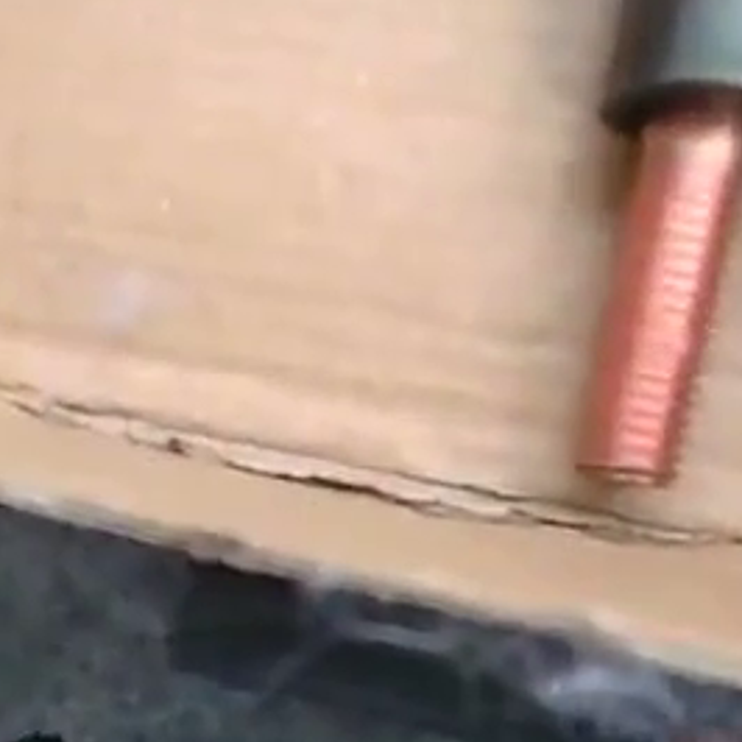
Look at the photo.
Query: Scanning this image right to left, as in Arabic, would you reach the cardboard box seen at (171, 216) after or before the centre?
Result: after
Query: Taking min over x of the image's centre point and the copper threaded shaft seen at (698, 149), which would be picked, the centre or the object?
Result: the centre
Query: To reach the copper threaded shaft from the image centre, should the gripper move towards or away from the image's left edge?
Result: away from
